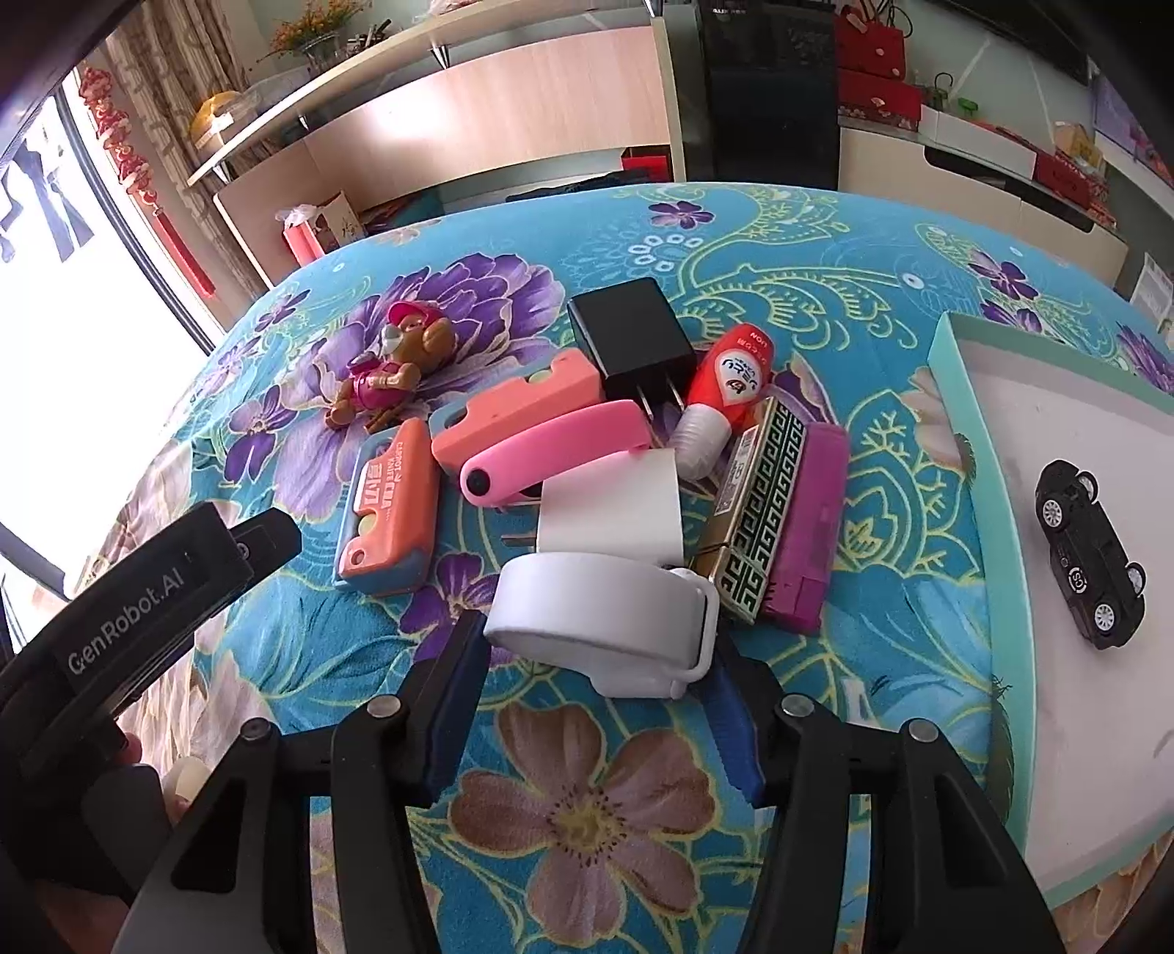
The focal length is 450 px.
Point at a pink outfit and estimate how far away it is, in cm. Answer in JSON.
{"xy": [387, 358], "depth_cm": 19.7}
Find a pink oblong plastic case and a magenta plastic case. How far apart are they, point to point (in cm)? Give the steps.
Pink oblong plastic case: pixel (558, 452), depth ~ 12.8 cm
Magenta plastic case: pixel (806, 514), depth ~ 13.4 cm
Gap in the image plane ~ 8.2 cm
Depth gap = 13.4 - 12.8 = 0.6 cm
Straight-line distance = sqrt(gap in the image plane**2 + depth gap**2) = sqrt(8.2**2 + 0.6**2) = 8.2 cm
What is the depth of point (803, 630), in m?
0.12
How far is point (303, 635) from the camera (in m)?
0.15
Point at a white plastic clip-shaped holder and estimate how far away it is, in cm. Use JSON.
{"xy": [610, 624], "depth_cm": 8.8}
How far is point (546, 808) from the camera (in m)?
0.11
